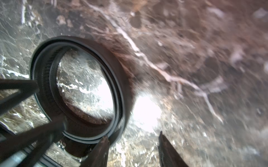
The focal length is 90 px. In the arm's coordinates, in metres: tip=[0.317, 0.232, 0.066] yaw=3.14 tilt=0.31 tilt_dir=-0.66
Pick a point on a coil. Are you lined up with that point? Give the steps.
Coil: at (78, 89)
Going straight down, the gripper lands at: (142, 110)
Gap right in the picture ≈ -0.113 m
Gap up in the picture ≈ 0.023 m
Picture right, in the arm's axes = (cos(yaw), sin(yaw)) = (cos(3.14), sin(3.14)) = (-1.000, 0.002)
Picture up, in the arm's axes = (-sin(yaw), cos(yaw)) = (-0.002, -1.000)
Move = gap right × picture right + gap up × picture up = -0.113 × (-1.000, 0.002) + 0.023 × (-0.002, -1.000) = (0.113, -0.023) m
Goal = tip + move = (0.317, 0.232) + (0.113, -0.023) = (0.430, 0.209) m
Distance to move = √(0.113² + (-0.023)²) = 0.115 m
Lined up (within 0.02 m)? 0.115 ≥ 0.02, so no
